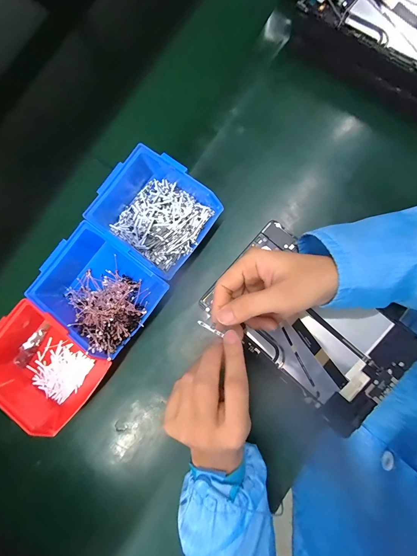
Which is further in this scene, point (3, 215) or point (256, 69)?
point (3, 215)

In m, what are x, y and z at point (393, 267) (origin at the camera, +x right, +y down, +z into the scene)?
(0.181, -0.010, 0.264)

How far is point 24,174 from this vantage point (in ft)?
1.861

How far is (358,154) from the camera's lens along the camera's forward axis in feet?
1.293

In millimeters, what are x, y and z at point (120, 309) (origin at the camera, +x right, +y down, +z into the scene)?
(-112, 39, 349)

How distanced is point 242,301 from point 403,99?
0.359 m

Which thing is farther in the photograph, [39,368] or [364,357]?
[39,368]

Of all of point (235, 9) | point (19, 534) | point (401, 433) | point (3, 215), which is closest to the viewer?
point (401, 433)

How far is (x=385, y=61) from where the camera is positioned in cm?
34.4

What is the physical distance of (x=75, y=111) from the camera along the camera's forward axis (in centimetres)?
56.4

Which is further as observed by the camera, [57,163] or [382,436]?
[57,163]

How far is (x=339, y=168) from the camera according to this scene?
0.392 m

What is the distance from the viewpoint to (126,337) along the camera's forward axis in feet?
1.099

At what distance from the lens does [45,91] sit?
53.0 centimetres

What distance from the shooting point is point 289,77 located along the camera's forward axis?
0.393 meters

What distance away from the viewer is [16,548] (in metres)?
0.347

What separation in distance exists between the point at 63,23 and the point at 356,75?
530 mm

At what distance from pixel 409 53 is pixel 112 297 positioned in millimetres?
487

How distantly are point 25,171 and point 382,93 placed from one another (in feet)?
2.108

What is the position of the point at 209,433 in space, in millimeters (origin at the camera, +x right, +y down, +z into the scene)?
(1, 131, 229)

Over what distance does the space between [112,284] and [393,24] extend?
495 millimetres

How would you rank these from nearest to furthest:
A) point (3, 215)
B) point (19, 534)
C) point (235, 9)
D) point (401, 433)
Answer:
point (401, 433) → point (19, 534) → point (235, 9) → point (3, 215)

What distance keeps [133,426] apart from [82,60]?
2.148ft
